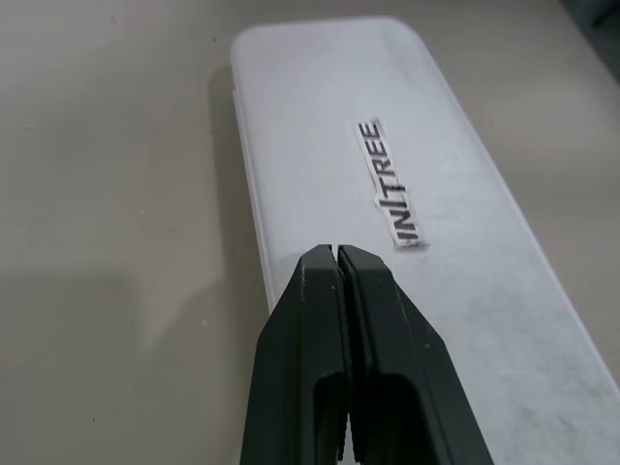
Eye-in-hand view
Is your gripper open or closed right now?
My gripper is closed, or very nearly so, with the two finger tips together.
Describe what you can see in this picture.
Two dark gripper fingers point towards a pale, round-cornered box-like object with a UNITREE label, resting on a plain greyish-beige surface.
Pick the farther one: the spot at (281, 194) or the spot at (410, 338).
spot at (281, 194)
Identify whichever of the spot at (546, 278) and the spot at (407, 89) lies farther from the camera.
spot at (407, 89)
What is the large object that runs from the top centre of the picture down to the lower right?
It is a smooth white or pale grey box-like object with rounded corners.
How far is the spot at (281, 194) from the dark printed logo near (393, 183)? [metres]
0.036
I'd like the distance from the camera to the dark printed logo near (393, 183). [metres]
0.121
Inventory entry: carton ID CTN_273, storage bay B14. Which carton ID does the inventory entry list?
The carton ID listed is CTN_273.
